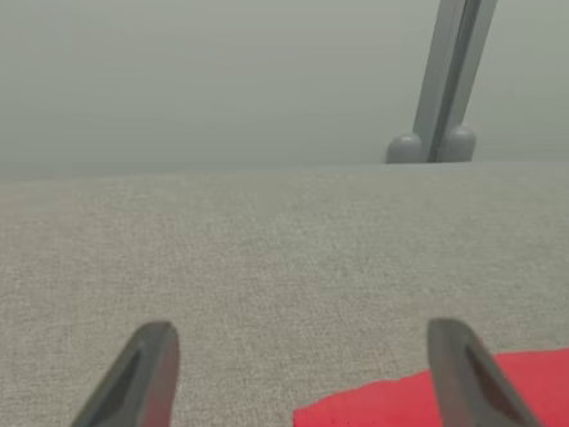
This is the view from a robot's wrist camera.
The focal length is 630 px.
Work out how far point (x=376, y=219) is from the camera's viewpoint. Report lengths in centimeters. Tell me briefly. From the lens, point (x=376, y=219) is about 36.0 cm away.
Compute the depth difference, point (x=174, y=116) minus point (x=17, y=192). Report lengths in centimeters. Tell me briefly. The front-to-back separation from point (x=17, y=192) back to point (x=174, y=116) is 29.0 cm.
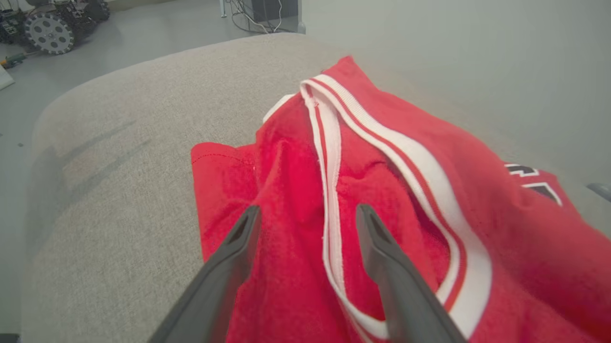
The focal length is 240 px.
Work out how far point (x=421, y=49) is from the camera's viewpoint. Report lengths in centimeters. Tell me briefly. From the lens, point (x=421, y=49) is about 57.5 cm away.
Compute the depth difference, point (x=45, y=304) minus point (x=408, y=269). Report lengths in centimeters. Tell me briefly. The front-to-back separation from point (x=408, y=269) back to point (x=45, y=304) is 9.0 cm.
